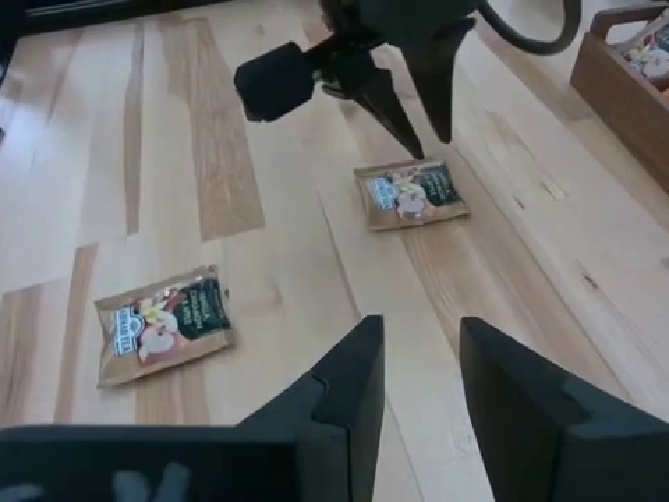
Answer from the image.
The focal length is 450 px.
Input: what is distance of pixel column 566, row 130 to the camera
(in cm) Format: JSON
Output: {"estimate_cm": 36.8}
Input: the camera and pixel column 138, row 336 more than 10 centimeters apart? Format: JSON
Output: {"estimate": true}
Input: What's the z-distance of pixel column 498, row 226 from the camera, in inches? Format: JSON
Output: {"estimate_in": 12.2}
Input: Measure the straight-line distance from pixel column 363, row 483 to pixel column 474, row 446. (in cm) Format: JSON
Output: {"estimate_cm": 17.4}
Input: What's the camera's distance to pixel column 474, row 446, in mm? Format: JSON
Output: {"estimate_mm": 221}
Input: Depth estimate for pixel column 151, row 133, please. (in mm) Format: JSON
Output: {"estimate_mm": 422}
